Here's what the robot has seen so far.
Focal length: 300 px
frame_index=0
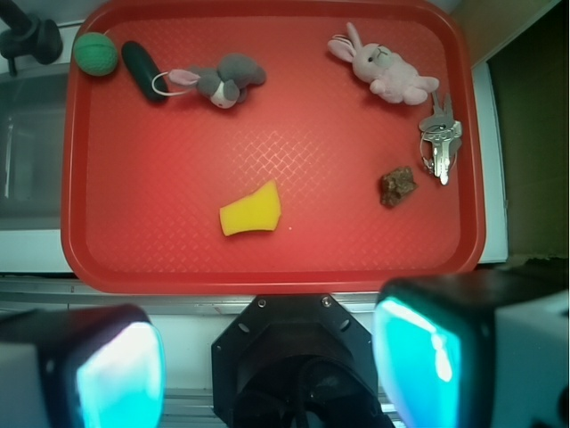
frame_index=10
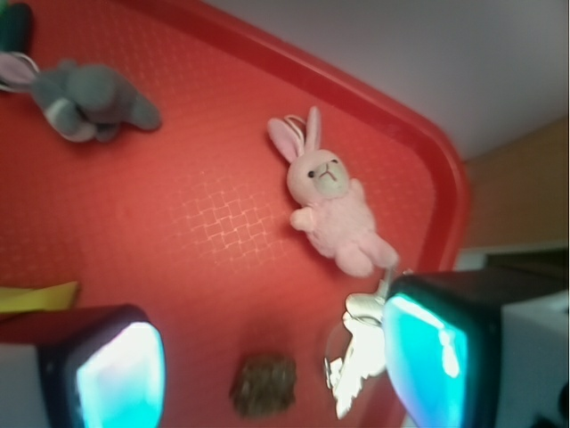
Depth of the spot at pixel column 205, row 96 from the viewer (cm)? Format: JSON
{"value_cm": 19.4}
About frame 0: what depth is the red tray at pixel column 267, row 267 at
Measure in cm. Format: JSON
{"value_cm": 28.3}
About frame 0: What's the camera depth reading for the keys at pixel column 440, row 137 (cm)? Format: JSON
{"value_cm": 28.7}
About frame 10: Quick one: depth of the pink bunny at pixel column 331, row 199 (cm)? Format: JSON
{"value_cm": 16.3}
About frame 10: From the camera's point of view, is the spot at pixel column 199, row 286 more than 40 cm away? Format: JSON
{"value": false}
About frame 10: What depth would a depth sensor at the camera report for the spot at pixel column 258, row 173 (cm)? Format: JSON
{"value_cm": 19.2}
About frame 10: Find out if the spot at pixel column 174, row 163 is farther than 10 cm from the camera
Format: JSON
{"value": true}
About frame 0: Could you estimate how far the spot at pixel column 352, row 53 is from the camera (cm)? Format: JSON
{"value_cm": 28.2}
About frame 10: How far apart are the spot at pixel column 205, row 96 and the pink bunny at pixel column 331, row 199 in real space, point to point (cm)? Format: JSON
{"value_cm": 10.9}
